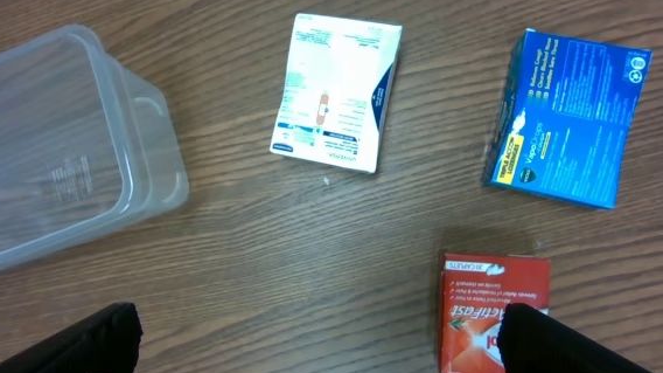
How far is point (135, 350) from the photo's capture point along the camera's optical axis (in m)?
0.09

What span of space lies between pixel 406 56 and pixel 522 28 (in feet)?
0.30

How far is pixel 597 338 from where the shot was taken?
0.29 meters

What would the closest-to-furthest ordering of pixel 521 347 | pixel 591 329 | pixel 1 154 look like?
pixel 521 347
pixel 591 329
pixel 1 154

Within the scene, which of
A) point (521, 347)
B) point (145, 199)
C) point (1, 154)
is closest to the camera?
point (521, 347)

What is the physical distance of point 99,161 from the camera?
0.34m

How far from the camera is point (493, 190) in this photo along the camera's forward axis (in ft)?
0.99

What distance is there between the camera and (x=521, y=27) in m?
0.30

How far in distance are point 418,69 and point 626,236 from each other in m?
0.20

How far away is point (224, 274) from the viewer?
0.32m

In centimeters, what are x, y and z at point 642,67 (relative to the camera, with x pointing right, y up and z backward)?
(21.2, 8.1, -26.5)

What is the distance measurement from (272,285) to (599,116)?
0.27 m

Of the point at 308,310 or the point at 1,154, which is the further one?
the point at 1,154

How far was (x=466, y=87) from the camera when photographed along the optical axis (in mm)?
308

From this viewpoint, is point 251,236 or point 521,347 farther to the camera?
point 251,236

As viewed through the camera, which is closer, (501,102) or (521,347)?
(521,347)

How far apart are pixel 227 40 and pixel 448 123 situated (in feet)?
0.68

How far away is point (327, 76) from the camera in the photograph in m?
0.28

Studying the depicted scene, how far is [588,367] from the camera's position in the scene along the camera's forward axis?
0.214 ft

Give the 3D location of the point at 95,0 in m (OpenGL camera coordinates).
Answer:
(-0.229, 0.180, -0.353)

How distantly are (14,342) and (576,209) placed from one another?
1.651ft

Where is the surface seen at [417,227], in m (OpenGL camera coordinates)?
(0.068, -0.033, -0.306)

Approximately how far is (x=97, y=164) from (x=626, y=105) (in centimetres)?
42.5
